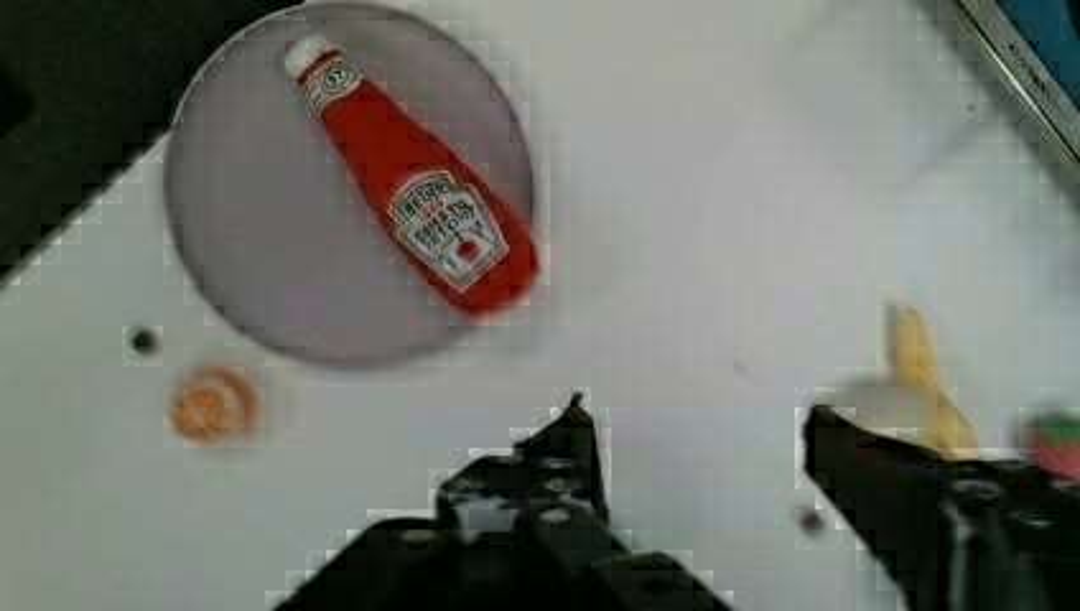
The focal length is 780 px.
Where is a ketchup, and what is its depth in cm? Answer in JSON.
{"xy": [416, 192], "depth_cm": 48.6}
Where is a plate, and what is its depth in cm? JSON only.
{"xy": [255, 255], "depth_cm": 52.9}
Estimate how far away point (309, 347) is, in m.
0.53
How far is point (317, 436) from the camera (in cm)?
53.8
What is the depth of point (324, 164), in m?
0.53
